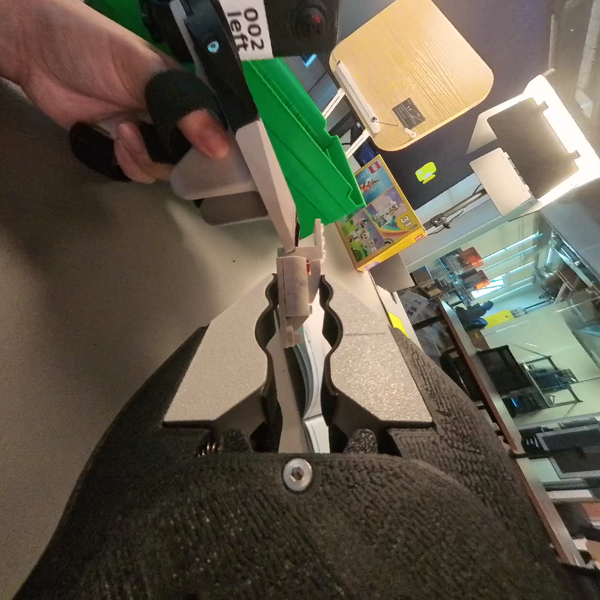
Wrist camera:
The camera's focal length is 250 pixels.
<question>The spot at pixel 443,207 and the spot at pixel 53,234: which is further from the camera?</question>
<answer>The spot at pixel 443,207</answer>
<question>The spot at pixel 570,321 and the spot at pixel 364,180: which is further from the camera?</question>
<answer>The spot at pixel 570,321</answer>
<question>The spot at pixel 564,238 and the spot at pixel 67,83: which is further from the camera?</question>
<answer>The spot at pixel 564,238</answer>
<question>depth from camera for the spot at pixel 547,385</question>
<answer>4.54 metres</answer>
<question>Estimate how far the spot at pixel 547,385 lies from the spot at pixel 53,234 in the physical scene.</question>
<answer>6.56 metres</answer>
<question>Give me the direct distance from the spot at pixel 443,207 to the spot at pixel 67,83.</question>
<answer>5.56 metres</answer>
